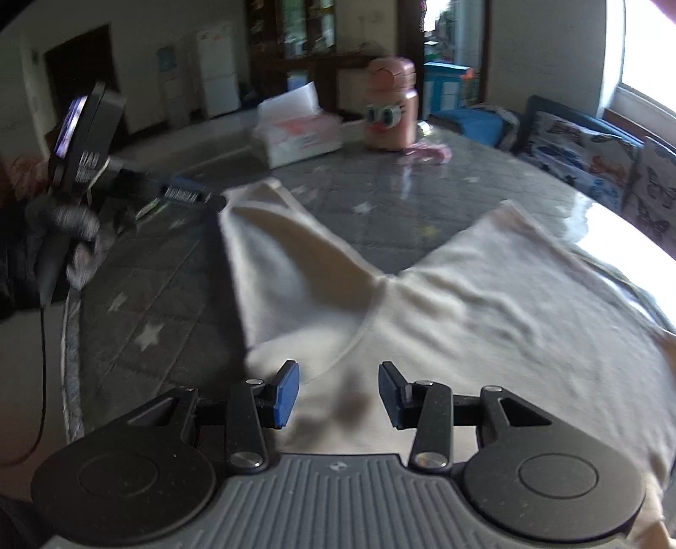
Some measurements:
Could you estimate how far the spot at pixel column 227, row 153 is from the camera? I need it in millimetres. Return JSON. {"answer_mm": 492}
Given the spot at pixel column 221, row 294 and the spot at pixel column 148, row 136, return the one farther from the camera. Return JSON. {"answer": "spot at pixel column 148, row 136"}
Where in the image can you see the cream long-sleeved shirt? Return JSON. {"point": [485, 304]}
